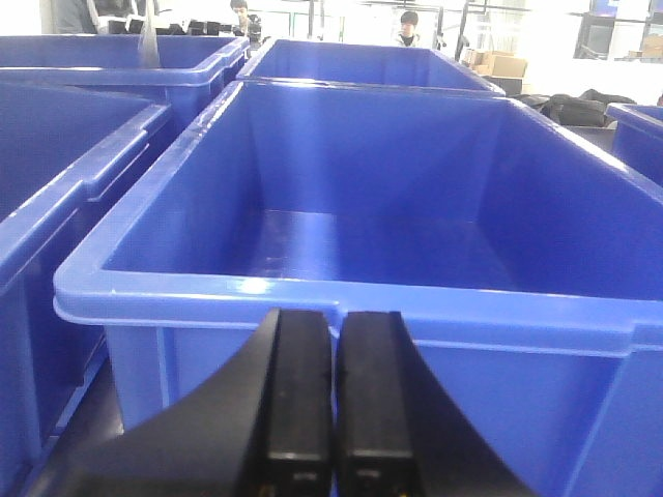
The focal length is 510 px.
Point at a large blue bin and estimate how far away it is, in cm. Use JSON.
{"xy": [284, 59], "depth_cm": 105.2}
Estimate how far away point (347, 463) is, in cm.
7.2
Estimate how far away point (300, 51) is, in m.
1.057
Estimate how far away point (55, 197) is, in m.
0.293
